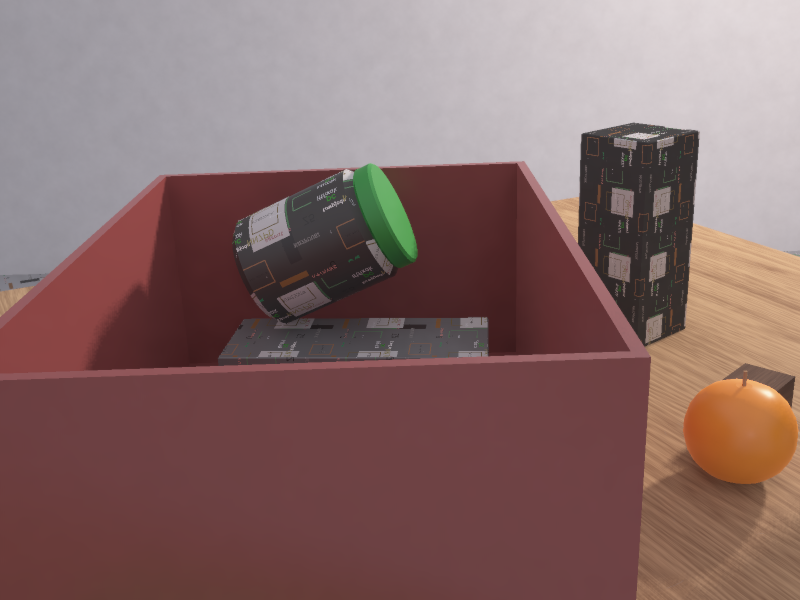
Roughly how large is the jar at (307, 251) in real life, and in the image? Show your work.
Real size: about 13.0 cm
Edges: (244, 282), (402, 207)
Size in pixels = sqrt((402 - 244)^2 + (282 - 207)^2) = 175 px
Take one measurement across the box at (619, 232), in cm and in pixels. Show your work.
Real size: about 9.9 cm
Edges: (578, 230), (691, 238)
Size in pixels = sqrt((691 - 578)^2 + (238 - 230)^2) = 113 px
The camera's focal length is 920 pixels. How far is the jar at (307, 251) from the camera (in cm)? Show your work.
Depth = focal length * real size / size in pixels = 920 * 13.0 / 175 = 68.3 cm
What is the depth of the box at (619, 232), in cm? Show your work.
Depth = focal length * real size / size in pixels = 920 * 9.9 / 113 = 80.6 cm
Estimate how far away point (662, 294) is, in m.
0.810
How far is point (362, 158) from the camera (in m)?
3.204
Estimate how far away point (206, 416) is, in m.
0.387
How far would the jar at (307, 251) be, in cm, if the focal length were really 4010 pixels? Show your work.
Depth = focal length * real size / size in pixels = 4010 * 13.0 / 175 = 297.9 cm
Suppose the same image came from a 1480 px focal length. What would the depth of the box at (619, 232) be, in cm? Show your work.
Depth = focal length * real size / size in pixels = 1480 * 9.9 / 113 = 129.7 cm
